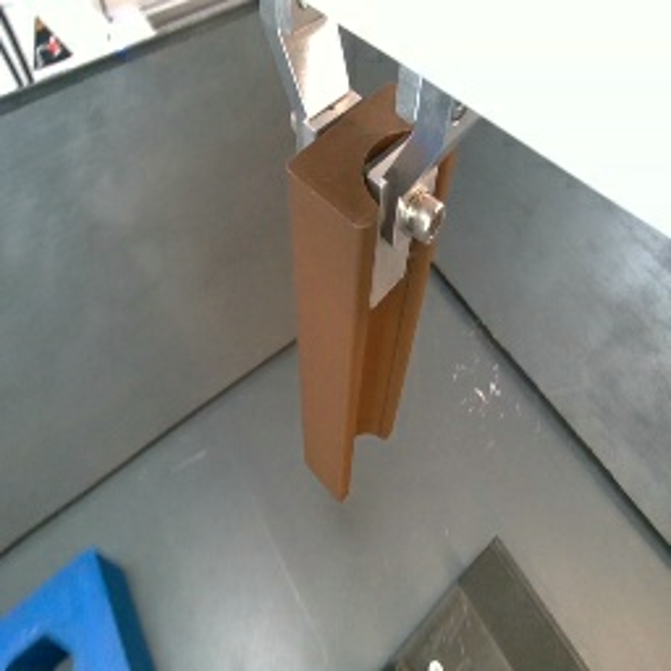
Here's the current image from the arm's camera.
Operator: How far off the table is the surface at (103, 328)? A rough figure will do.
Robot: It's 7 cm up.
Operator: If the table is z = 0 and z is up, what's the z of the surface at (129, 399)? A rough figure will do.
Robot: It's 3 cm up.
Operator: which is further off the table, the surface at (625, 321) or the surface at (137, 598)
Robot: The surface at (625, 321) is higher.
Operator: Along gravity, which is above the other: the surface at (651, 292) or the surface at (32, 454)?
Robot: The surface at (651, 292) is higher.
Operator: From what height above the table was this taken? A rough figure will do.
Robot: It's 33 cm up.
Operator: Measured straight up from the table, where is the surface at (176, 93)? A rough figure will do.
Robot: Its height is 15 cm.
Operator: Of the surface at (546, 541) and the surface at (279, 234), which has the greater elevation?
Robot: It's the surface at (279, 234).
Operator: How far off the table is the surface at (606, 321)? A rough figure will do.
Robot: Its height is 6 cm.
